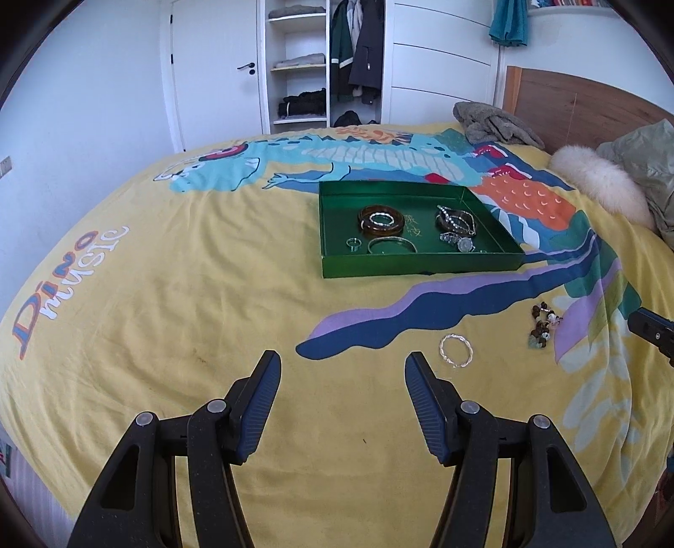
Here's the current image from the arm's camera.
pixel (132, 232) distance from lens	40.8 cm
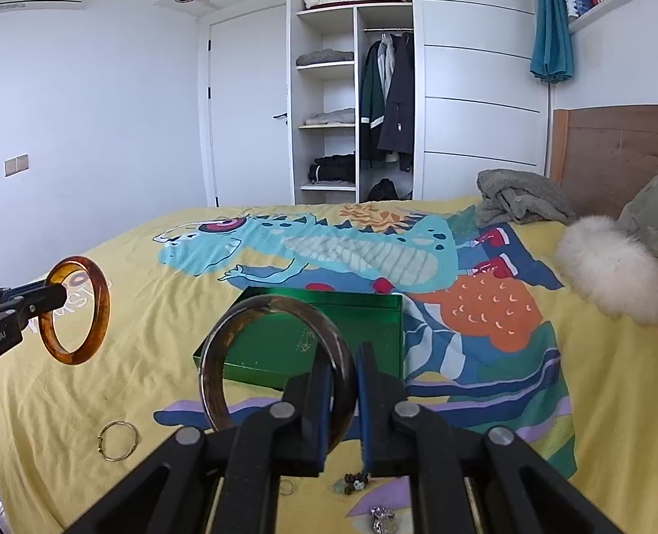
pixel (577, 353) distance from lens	27.4 cm
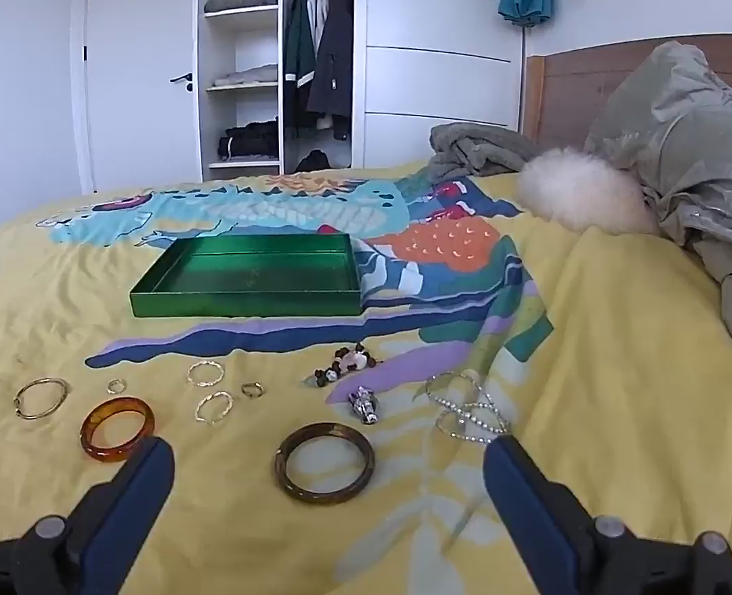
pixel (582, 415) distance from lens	27.3 cm
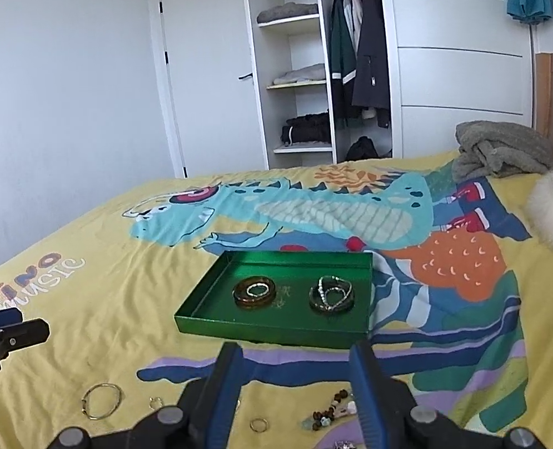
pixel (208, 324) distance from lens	49.3 cm
